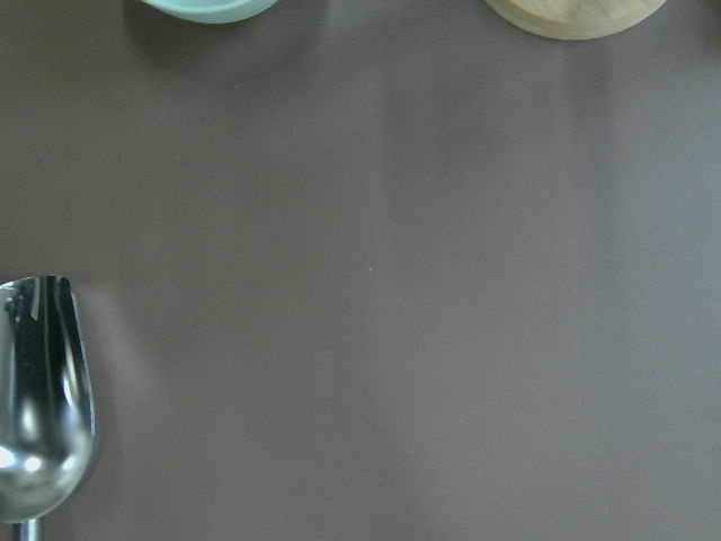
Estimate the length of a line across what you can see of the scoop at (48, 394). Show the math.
Actual size ≈ 15.8 cm
Edges: (48, 276), (48, 512)
Size in pixels = 512 − 276 = 236 px
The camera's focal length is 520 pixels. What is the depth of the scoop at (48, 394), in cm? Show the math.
Distance = focal length × actual size ÷ size in pixels = 520 × 15.8 ÷ 236 = 34.8 cm
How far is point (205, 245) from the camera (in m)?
0.341
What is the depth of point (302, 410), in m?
0.339
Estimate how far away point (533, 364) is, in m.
0.328
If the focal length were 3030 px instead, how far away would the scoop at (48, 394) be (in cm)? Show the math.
Distance = focal length × actual size ÷ size in pixels = 3030 × 15.8 ÷ 236 = 202.9 cm
